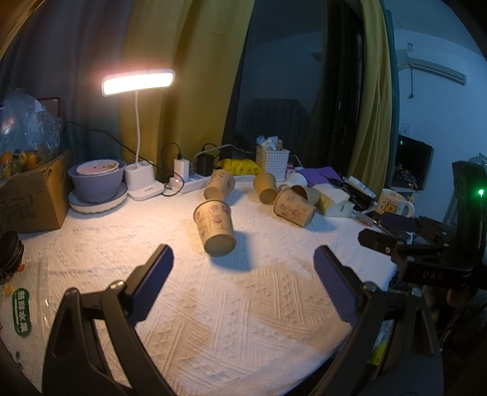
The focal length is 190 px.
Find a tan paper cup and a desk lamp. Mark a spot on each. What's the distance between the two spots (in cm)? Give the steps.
Tan paper cup: pixel (212, 216), depth ≈ 30.2 cm
Desk lamp: pixel (142, 185), depth ≈ 46.4 cm
Difference across the image ≈ 23.4 cm
Depth difference = 46.4 − 30.2 = 16.2 cm
Distance = √(difference across the image² + depth difference²) = √(23.4² + 16.2²) = 28.5 cm
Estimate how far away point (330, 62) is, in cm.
93.2
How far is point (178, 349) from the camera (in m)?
0.142
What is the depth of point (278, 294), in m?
0.236
